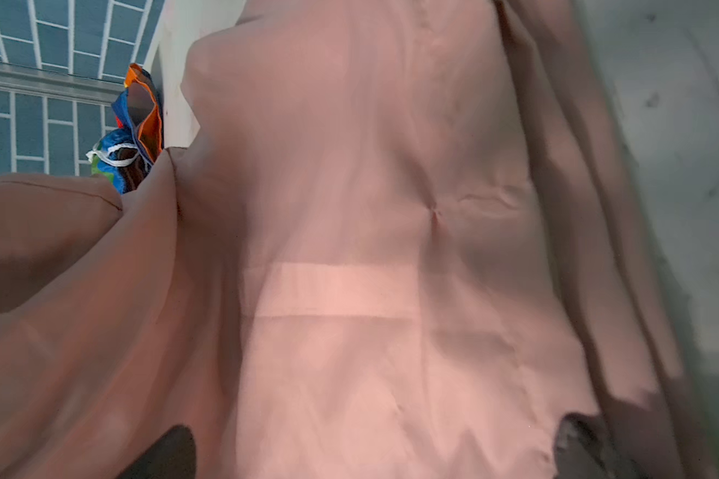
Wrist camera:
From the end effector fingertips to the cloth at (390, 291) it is 48mm.
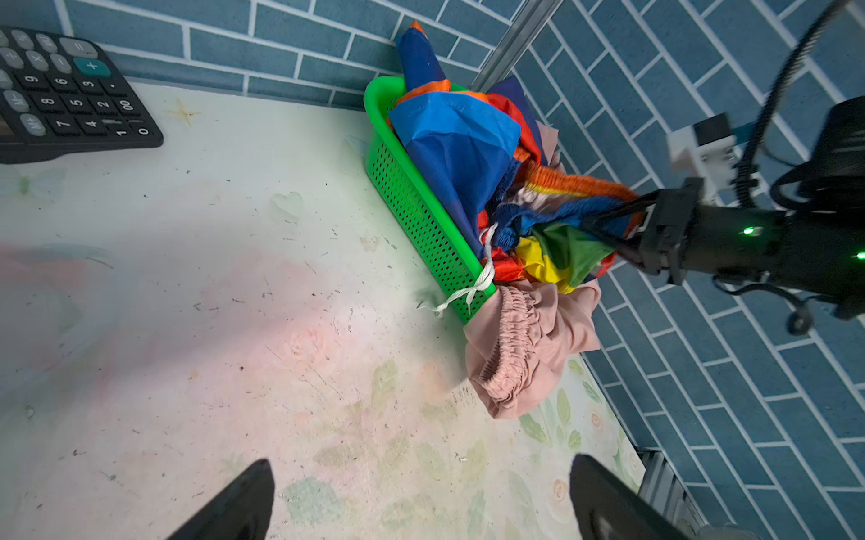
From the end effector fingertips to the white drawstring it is 245mm.
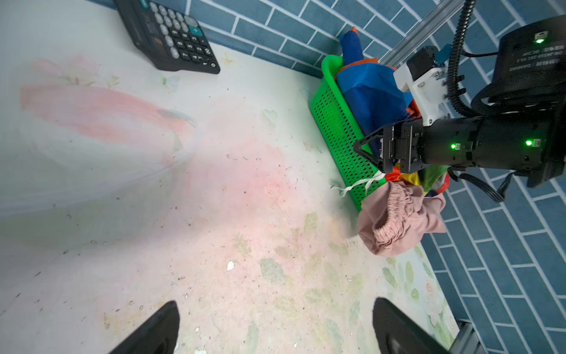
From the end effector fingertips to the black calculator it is 393mm.
